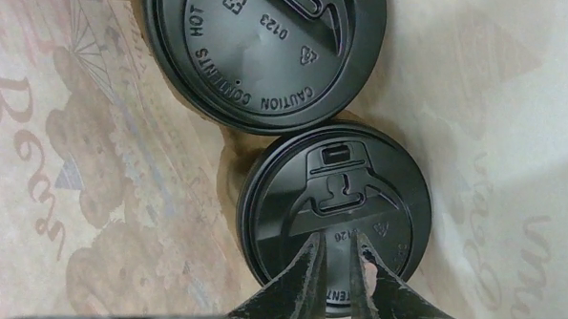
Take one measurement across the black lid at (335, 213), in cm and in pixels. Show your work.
Real span ~ 8.9 cm
Opposite edges: (250, 173), (421, 255)
Apparent span = sqrt((421 - 250)**2 + (255 - 173)**2) = 190 px
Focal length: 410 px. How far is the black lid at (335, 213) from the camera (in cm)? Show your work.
Distance from the camera = focal length * real span / apparent span = 410 * 8.9 / 190 = 19.2 cm
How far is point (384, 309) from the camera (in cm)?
8.0
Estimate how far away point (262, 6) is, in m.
0.156
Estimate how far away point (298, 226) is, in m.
0.178
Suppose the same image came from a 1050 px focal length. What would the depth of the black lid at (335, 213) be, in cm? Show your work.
Distance from the camera = focal length * real span / apparent span = 1050 * 8.9 / 190 = 49.2 cm
